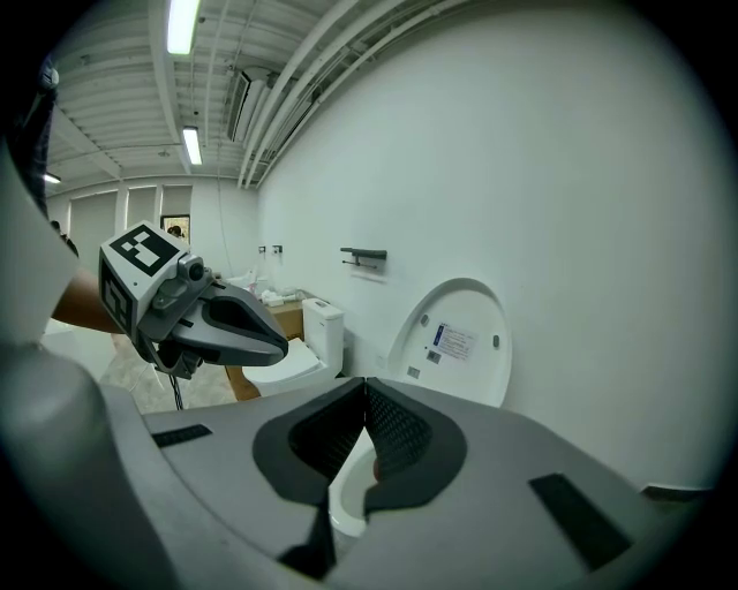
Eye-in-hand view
1. Okay, the spot at pixel (495, 172) versus the spot at pixel (251, 169): which one's closer to the camera?
The spot at pixel (495, 172).
2. Along the viewing direction, how far away is the spot at pixel (474, 164)?
0.531 meters.
3. Find the distance between the spot at pixel (258, 217) and the camera.
3.549 meters.
4. how much farther is the spot at pixel (217, 205) compared to the spot at pixel (360, 355)
2.000 meters.
